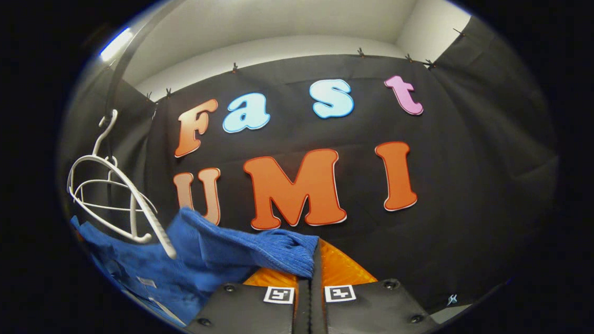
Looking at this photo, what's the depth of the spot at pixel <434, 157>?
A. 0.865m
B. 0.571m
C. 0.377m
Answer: B
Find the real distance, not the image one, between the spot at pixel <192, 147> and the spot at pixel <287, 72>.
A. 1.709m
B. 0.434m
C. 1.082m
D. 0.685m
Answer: D
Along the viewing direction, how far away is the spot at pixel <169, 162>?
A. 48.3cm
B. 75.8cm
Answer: B
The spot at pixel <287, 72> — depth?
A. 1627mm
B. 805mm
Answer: B
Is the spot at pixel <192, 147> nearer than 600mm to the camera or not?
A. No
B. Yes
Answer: A
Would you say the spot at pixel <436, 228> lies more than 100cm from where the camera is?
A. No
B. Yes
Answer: A
